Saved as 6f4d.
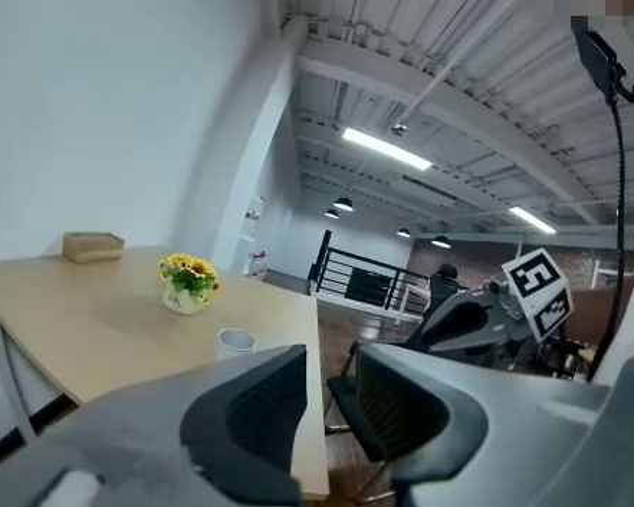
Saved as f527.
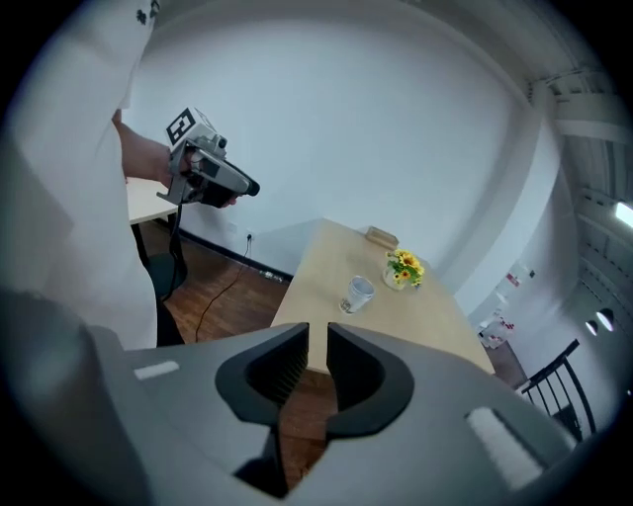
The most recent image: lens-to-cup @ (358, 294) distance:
38 cm
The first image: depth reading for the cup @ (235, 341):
41 cm
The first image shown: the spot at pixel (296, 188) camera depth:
406 cm
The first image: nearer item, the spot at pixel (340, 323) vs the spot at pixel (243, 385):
the spot at pixel (243, 385)
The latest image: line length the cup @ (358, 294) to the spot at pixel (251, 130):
127 cm
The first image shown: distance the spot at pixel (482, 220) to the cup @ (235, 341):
509 cm
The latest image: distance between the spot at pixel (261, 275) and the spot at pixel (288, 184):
91 cm
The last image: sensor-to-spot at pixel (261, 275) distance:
144 cm
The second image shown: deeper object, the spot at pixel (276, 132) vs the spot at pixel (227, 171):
the spot at pixel (276, 132)
